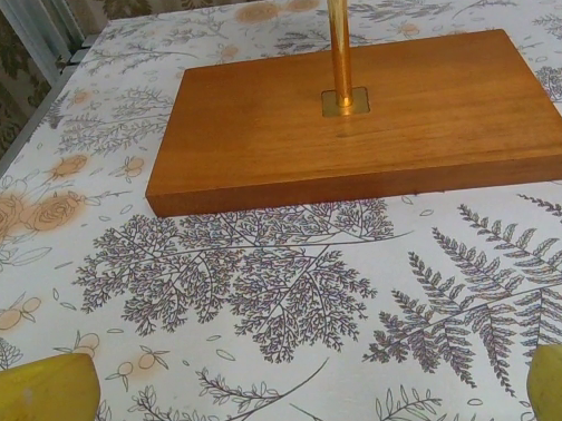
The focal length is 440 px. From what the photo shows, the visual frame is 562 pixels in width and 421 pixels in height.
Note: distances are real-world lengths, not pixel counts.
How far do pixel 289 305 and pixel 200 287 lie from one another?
0.04 metres

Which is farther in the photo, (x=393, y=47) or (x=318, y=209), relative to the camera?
(x=393, y=47)

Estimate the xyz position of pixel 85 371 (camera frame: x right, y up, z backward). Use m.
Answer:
(-0.041, -0.034, -0.093)

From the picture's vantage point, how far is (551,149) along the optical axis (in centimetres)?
19.6

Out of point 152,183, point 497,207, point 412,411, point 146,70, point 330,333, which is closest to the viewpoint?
point 412,411

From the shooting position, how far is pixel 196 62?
34.3 centimetres

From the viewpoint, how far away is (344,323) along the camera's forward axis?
0.18m

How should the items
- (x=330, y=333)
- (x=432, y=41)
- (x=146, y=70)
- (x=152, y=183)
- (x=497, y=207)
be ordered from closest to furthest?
1. (x=330, y=333)
2. (x=497, y=207)
3. (x=152, y=183)
4. (x=432, y=41)
5. (x=146, y=70)

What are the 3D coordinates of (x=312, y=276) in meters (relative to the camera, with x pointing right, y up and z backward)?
(0.014, -0.030, -0.194)

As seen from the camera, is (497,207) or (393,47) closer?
(497,207)

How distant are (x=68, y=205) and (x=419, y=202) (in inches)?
7.73

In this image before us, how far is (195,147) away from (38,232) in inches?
3.90

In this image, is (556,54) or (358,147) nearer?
(358,147)

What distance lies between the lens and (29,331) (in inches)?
7.97

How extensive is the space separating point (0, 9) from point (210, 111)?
11.31 inches

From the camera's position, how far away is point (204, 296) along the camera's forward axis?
7.77 inches

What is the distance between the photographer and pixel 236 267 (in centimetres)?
20.5

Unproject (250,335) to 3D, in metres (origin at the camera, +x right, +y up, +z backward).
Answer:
(-0.013, -0.052, -0.181)

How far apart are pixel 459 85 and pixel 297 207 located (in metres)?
0.12

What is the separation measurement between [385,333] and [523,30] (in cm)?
25.3

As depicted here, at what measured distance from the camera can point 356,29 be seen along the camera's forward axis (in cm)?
33.7

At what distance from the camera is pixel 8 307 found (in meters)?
0.21

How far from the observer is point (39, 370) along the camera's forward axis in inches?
3.30
